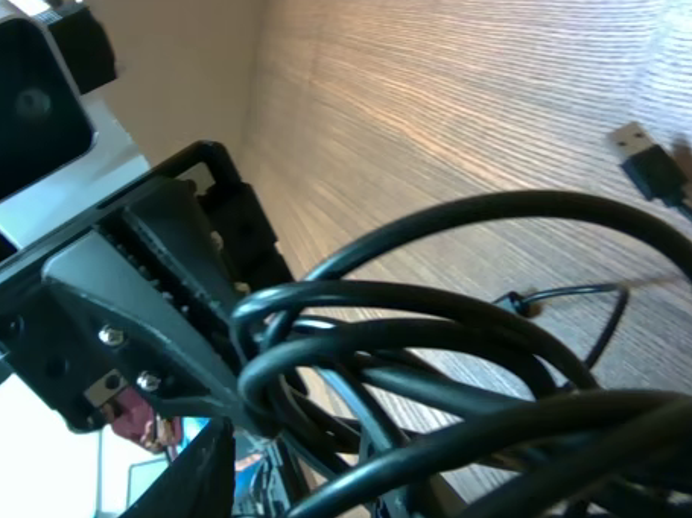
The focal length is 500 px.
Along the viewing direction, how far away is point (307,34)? roughly 531 millimetres
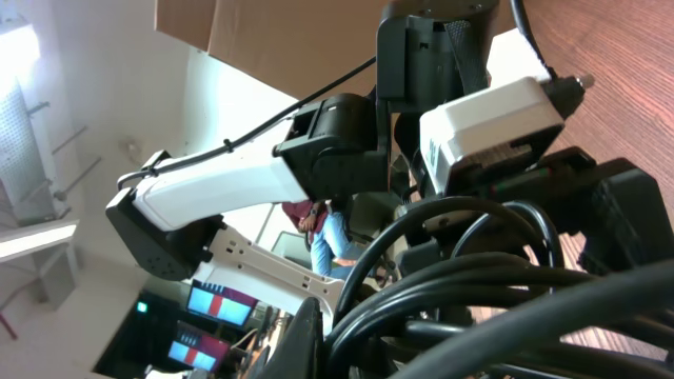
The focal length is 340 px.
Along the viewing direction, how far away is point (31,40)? roughly 2375 millimetres
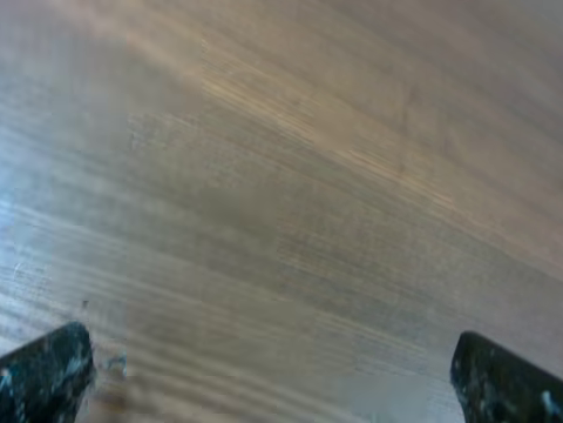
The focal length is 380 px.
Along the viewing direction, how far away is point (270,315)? roughly 157 millimetres
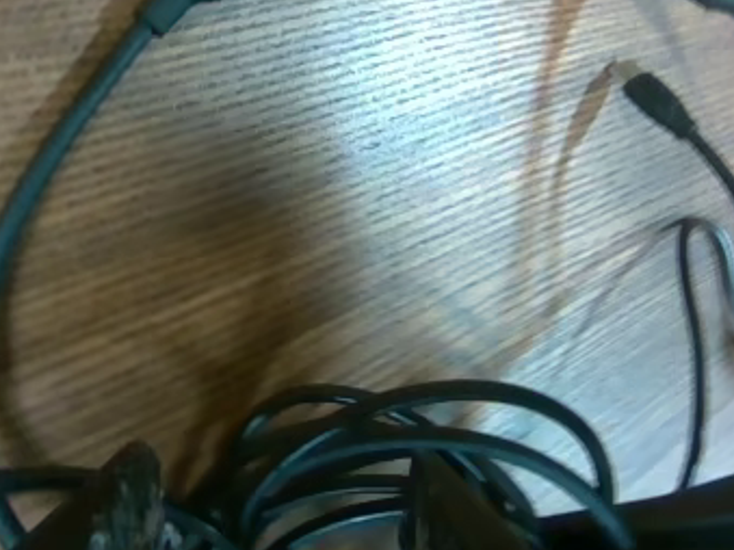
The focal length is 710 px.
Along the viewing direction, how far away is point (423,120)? roughly 160 millimetres
